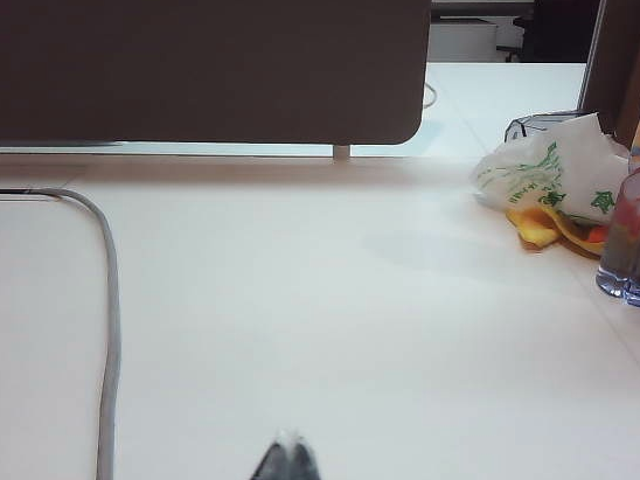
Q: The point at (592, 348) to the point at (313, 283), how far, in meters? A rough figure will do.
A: approx 0.22 m
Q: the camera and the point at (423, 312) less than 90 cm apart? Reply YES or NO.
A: YES
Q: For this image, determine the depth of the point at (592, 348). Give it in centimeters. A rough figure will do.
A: Maybe 37 cm.
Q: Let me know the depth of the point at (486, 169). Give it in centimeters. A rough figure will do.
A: About 56 cm.
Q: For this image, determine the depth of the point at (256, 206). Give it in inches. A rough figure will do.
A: About 23 in.
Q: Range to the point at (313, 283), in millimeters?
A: Estimated at 446 mm.
